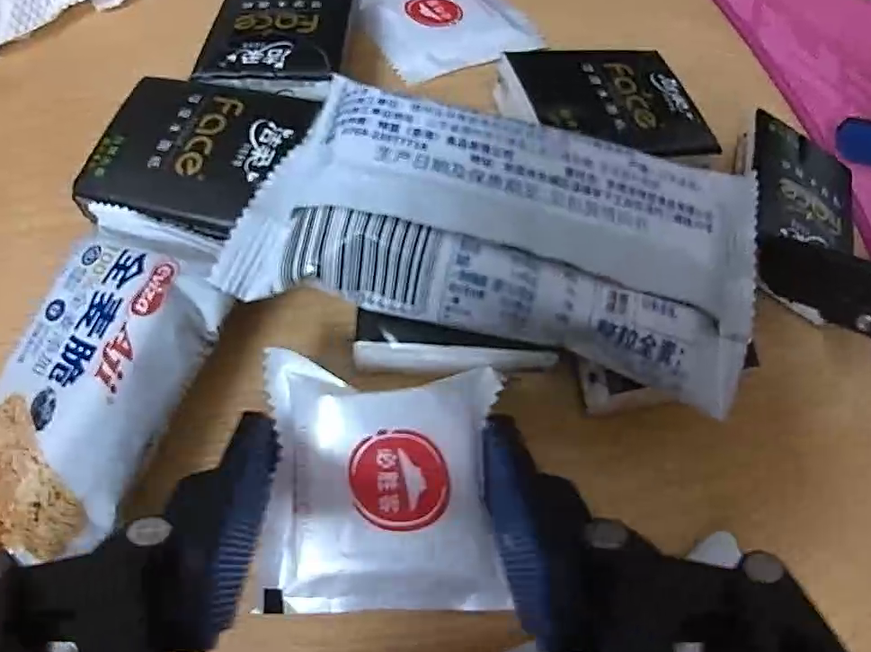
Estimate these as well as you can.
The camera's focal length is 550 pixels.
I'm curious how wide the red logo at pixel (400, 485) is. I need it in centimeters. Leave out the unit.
2.0
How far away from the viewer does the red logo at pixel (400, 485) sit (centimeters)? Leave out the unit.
10.6
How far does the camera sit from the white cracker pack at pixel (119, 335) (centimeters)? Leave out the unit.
10.8
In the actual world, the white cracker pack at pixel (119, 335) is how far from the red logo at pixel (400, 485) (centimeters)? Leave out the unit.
6.6
